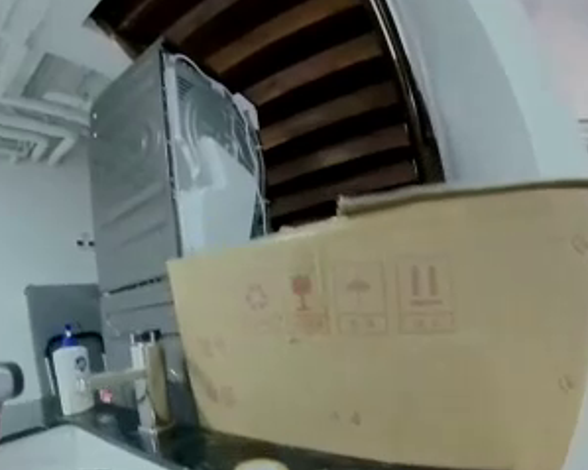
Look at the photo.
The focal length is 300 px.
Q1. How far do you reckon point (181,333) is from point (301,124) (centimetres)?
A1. 181.8

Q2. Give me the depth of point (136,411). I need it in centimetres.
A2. 45.6

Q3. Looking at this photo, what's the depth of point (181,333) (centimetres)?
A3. 42.1

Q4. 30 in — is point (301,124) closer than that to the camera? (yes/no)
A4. no

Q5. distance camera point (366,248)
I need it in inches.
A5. 11.4

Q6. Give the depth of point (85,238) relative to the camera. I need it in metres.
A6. 2.259

